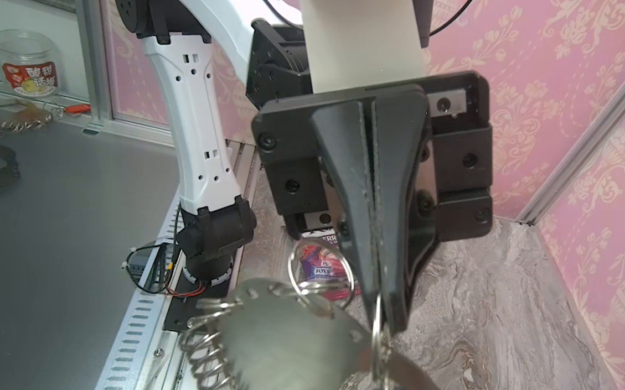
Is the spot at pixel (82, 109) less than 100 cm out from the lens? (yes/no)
yes
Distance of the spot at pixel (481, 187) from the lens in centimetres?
16.0 cm
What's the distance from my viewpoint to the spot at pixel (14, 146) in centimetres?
71.7 cm
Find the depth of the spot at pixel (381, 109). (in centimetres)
13.7 cm
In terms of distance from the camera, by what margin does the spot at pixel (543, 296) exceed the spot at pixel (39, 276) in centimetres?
16.5 cm
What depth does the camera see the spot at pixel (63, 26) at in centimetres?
77.2 cm
